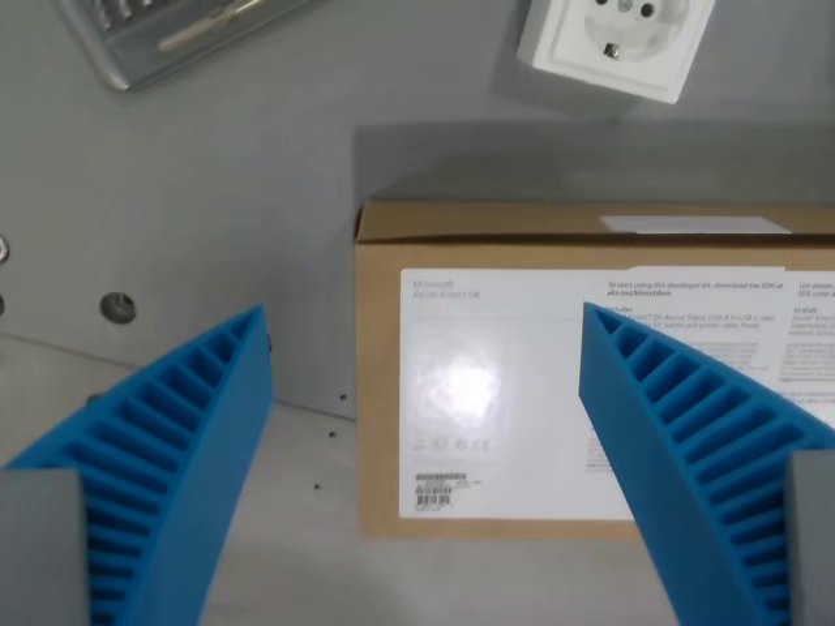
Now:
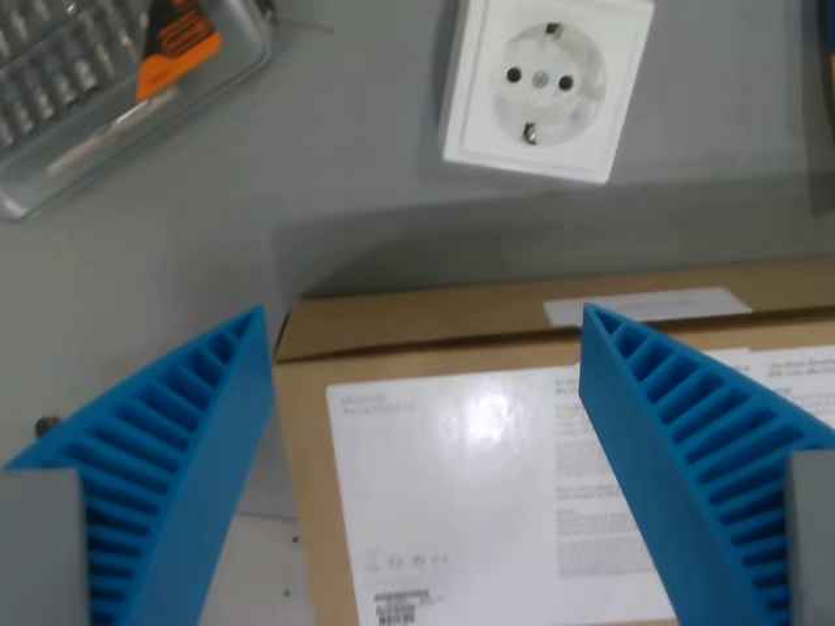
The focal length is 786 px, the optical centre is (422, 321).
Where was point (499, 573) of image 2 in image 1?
[532, 462]
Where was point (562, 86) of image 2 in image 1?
[644, 13]
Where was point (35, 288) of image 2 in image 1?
[124, 165]
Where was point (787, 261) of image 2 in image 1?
[815, 205]
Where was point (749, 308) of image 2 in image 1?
[788, 230]
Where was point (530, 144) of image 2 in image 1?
[613, 59]
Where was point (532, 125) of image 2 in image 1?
[614, 45]
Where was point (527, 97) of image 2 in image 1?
[612, 19]
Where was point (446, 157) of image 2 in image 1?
[535, 65]
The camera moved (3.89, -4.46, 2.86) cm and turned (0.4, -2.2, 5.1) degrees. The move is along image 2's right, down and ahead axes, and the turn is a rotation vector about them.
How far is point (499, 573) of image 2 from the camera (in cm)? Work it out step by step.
Same point in image 1: (532, 462)
Lens distortion: small
With the camera's turn undone = (532, 462) rotated by (-0.4, 2.2, -5.1) degrees = (576, 457)
Parallax in y = 457 - 573 = -116 px
Pixels from centre = 457 - 321 = 136 px
Depth = (focal length * move down - pixels from centre * move ahead) / parallax = (786 * (-4.46) - 136 * 2.86) / (-116) = (-3505.56 - 388.96) / (-116) = -3894.52 / (-116) = 33.6 cm
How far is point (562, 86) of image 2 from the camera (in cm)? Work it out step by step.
Same point in image 1: (644, 13)
Lens distortion: small
With the camera's turn undone = (644, 13) rotated by (-0.4, 2.2, -5.1) degrees = (648, -4)
Parallax in y = -4 - 86 = -90 px
Pixels from centre = -4 - 321 = -325 px
Depth = (focal length * move down - pixels from centre * move ahead) / parallax = (786 * (-4.46) - (-325) * 2.86) / (-90) = (-3505.56 - (-929.5)) / (-90) = -2576.06 / (-90) = 28.6 cm
